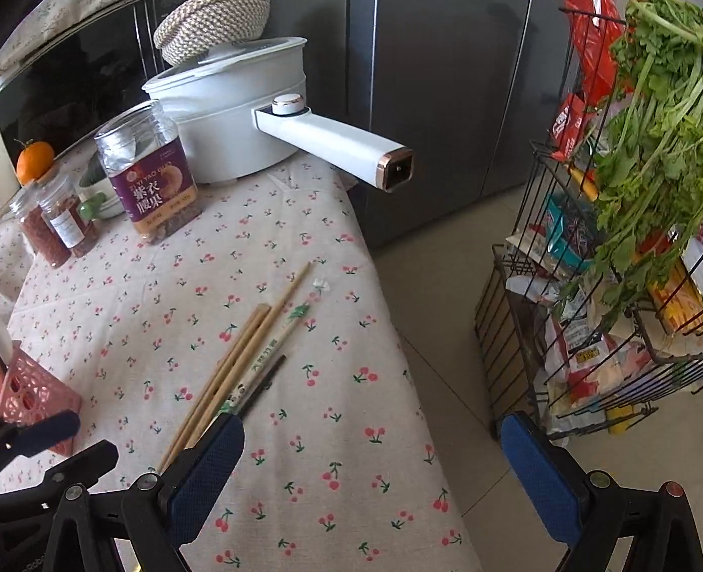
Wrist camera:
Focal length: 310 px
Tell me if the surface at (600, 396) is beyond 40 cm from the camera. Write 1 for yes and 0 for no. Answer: 0
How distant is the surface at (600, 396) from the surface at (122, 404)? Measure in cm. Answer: I'd say 44.2 cm.
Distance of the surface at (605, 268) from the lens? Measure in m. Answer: It's roughly 0.145 m from the lens.
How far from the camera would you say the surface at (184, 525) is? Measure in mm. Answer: It's about 54 mm away.
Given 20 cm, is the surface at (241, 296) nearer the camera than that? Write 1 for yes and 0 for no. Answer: 0
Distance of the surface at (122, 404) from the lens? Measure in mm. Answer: I'd say 207 mm.
